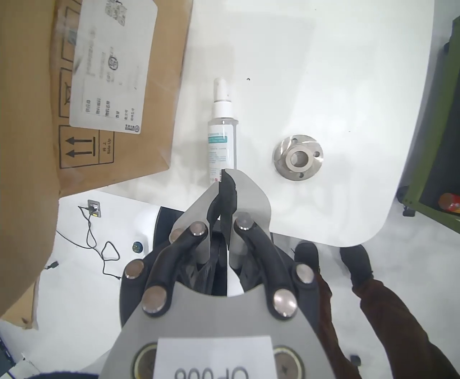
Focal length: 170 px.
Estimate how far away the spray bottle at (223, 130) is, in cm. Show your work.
Real size: about 3.2 cm
Opposite edges: (208, 130), (235, 130)
Size in pixels = 235 - 208 = 27 px
Distance from the camera = focal length * real size / size in pixels = 170 * 3.2 / 27 = 20.1 cm
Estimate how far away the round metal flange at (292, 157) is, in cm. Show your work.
Real size: about 5.7 cm
Opposite edges: (273, 157), (322, 157)
Size in pixels = 322 - 273 = 49 px
Distance from the camera = focal length * real size / size in pixels = 170 * 5.7 / 49 = 19.8 cm
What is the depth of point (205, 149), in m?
0.250
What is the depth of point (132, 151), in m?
0.188
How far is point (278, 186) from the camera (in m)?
0.230
